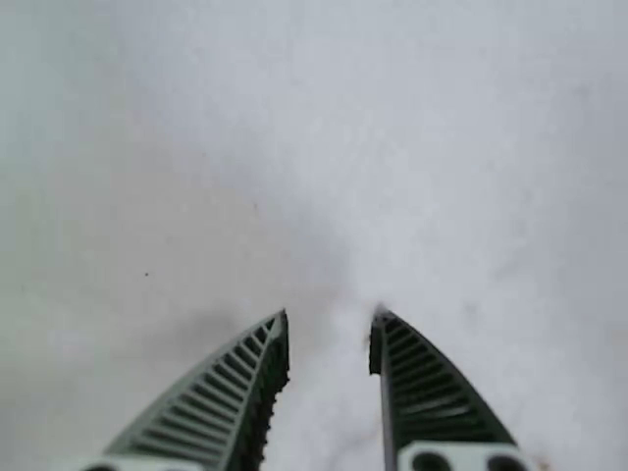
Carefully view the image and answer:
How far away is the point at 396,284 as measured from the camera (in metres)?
0.164

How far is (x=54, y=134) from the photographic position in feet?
0.491

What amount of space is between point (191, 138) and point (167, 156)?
1.1 centimetres

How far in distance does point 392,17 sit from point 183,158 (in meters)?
0.092

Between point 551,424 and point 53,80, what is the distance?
8.68 inches

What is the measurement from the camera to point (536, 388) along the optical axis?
0.558ft

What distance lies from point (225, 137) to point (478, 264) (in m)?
0.103

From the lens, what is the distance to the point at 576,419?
0.564ft

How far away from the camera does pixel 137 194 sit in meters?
0.155

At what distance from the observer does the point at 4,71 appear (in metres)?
0.149

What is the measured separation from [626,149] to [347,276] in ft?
0.384

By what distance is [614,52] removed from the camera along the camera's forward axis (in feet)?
0.561

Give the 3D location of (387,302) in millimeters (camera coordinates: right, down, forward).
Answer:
(27, 24, 162)

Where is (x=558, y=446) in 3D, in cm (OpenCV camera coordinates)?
(9.5, 8.2, 17.1)

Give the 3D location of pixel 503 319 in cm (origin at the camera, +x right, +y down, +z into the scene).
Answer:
(7.1, 3.1, 16.7)

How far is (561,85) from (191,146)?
0.458 feet

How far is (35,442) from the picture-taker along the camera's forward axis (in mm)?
151

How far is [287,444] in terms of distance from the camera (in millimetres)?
161
